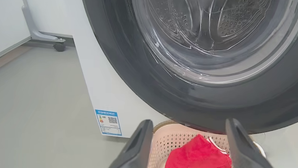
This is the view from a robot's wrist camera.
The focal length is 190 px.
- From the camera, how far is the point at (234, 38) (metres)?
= 0.419
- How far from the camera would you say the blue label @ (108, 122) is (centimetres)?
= 61.2
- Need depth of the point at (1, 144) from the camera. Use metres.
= 0.570
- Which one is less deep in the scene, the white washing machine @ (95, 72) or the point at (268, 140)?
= white washing machine @ (95, 72)
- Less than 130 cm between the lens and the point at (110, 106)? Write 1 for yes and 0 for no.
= 1
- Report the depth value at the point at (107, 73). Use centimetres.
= 52.4
